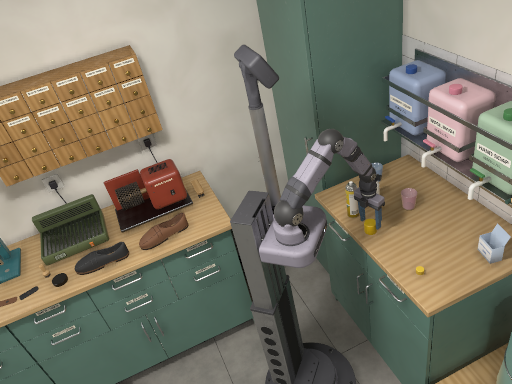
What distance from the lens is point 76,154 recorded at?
2.19 metres

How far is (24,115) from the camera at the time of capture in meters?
2.01

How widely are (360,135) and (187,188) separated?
995mm

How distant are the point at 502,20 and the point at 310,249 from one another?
1.05 metres

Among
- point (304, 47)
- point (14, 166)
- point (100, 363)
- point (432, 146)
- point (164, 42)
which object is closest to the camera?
point (432, 146)

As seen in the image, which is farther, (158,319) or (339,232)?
(158,319)

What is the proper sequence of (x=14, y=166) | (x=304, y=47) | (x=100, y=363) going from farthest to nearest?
(x=100, y=363) → (x=14, y=166) → (x=304, y=47)

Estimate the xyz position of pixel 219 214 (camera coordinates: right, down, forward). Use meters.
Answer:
(-0.188, 0.116, 2.343)

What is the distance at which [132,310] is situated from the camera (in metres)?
2.34

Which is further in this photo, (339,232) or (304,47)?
(339,232)

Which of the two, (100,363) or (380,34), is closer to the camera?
(380,34)

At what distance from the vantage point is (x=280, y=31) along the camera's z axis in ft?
7.02

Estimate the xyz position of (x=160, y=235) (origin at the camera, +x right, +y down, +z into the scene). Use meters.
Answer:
(-0.468, 0.213, 2.228)

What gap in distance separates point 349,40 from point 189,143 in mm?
1057

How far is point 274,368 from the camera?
7.285 ft

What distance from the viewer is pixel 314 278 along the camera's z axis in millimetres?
3008

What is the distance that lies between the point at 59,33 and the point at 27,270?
1160 mm

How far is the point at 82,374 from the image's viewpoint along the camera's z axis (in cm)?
243.2

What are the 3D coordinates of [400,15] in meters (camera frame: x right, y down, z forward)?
(0.654, -0.799, 2.057)

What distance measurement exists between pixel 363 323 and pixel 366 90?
4.037 feet

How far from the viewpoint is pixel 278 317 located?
1.99 metres

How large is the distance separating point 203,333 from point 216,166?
0.98 m

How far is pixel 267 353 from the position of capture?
2.15 meters
